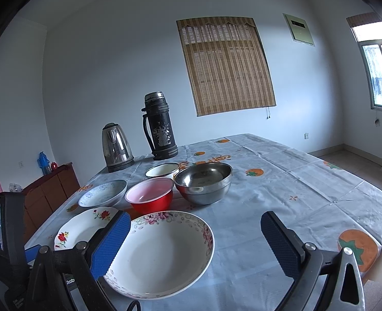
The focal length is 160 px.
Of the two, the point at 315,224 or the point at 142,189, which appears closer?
the point at 315,224

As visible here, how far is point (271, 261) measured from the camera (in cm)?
15.3

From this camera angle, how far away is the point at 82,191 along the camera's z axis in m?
0.556

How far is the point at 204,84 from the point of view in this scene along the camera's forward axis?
6.380 feet

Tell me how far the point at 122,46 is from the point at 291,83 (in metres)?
2.575

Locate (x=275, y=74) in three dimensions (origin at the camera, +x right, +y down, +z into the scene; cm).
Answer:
(124.3, -123.3, 188.6)

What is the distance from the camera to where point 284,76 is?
6.198ft

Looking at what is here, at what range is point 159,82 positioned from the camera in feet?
6.162

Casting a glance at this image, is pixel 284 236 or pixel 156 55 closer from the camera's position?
pixel 284 236

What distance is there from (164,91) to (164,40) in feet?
2.606

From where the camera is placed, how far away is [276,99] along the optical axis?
1982 millimetres

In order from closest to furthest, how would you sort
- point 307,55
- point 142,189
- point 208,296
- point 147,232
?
point 208,296 < point 147,232 < point 142,189 < point 307,55

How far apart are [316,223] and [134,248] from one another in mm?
313

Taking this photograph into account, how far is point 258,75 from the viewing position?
1.902 meters

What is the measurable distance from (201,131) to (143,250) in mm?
1928

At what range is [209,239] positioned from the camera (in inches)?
7.64

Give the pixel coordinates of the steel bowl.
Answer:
(203, 181)

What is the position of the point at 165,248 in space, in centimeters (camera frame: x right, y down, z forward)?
(-4.2, 14.7, 21.7)
